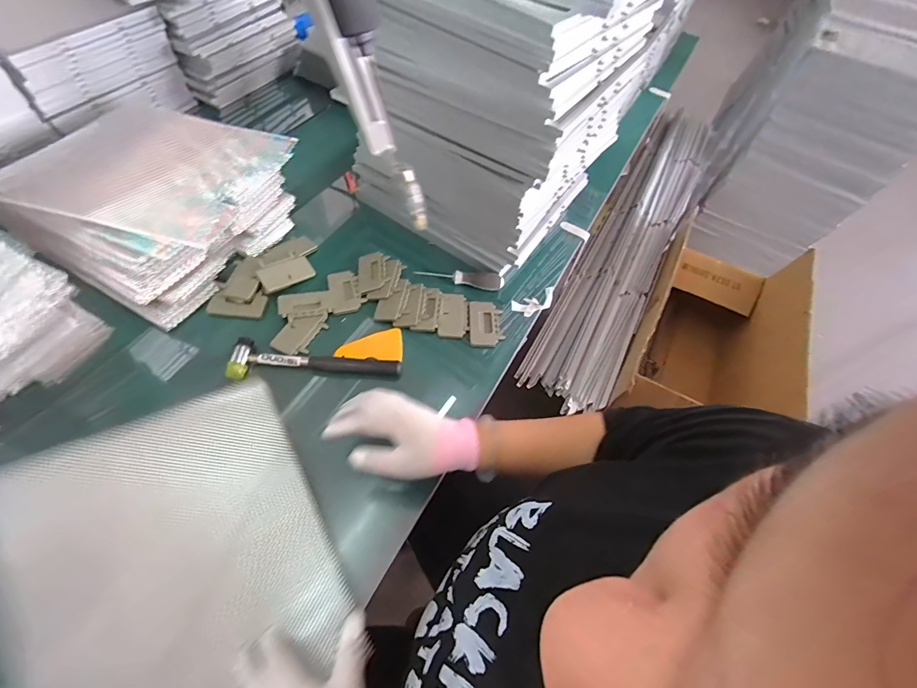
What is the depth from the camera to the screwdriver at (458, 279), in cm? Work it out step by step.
Opposite edges: (414, 274), (503, 279)
Real size across the line of sight: about 15.7 cm
Apparent size = sqrt((503 - 414)^2 + (279 - 274)^2) = 89 px
Focal length: about 400 px
Depth = focal length * real size / apparent size = 400 * 15.7 / 89 = 70.6 cm
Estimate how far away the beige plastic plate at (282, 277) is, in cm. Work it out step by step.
Opposite edges: (260, 283), (310, 263)
Real size across the line of sight: about 9.1 cm
Apparent size = sqrt((310 - 260)^2 + (283 - 263)^2) = 54 px
Depth = focal length * real size / apparent size = 400 * 9.1 / 54 = 67.4 cm
